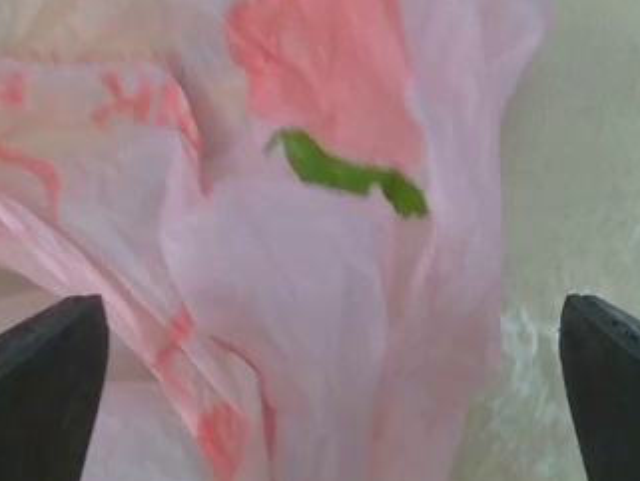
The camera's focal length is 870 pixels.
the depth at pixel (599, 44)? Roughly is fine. Approx. 31 cm
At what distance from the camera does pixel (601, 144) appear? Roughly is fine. Approx. 30 cm
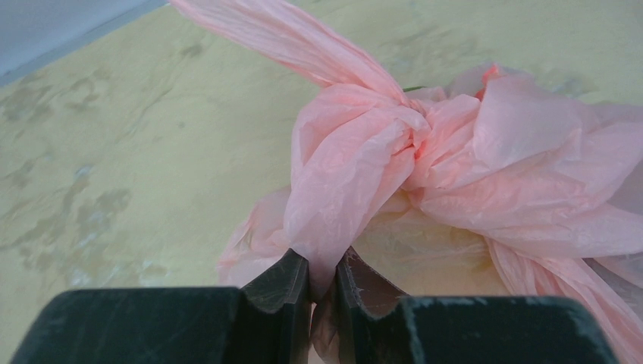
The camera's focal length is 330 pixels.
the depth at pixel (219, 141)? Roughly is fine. Approx. 30 cm
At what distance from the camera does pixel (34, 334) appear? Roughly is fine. Approx. 3 cm
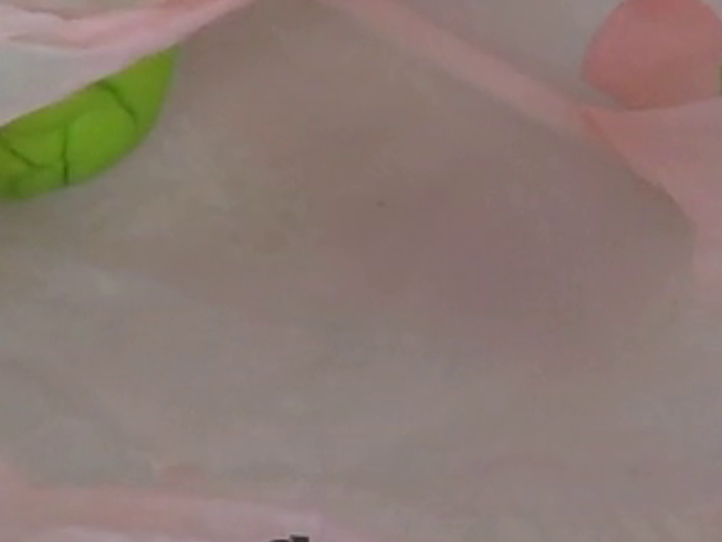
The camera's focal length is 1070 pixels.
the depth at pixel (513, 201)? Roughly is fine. Approx. 31 cm
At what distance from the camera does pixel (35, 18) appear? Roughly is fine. Approx. 20 cm
